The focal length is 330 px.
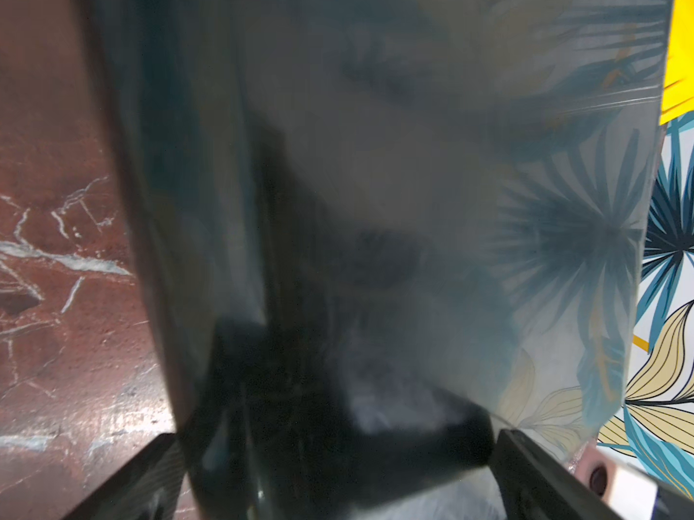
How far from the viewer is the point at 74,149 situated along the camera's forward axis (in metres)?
0.177

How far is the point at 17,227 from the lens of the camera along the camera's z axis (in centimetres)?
16.9

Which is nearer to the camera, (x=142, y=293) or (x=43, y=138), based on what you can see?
(x=43, y=138)

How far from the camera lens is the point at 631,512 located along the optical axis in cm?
17.6

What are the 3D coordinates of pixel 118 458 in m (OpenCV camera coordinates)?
(-0.152, 0.124, 0.211)

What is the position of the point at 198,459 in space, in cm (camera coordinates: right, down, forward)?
(-4.3, 5.3, 9.2)

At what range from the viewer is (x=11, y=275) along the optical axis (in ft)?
0.560

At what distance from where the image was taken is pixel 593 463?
0.646 feet

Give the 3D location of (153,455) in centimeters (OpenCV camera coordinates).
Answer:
(-4.9, 4.6, 8.1)

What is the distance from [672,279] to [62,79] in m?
0.896

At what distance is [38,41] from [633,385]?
947 mm

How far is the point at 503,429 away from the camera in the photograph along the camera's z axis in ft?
0.309

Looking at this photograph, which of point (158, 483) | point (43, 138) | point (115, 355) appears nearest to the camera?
point (158, 483)

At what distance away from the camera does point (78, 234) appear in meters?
0.183

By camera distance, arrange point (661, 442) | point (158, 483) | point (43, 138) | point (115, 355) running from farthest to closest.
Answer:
point (661, 442), point (115, 355), point (43, 138), point (158, 483)

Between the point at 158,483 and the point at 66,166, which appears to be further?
the point at 66,166

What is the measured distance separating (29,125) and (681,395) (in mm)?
937

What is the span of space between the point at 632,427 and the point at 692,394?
0.122 meters

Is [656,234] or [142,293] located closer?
[142,293]

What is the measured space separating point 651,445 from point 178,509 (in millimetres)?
828

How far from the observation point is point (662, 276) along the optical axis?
640 millimetres

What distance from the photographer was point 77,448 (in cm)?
19.8

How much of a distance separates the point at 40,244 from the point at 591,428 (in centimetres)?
28.3
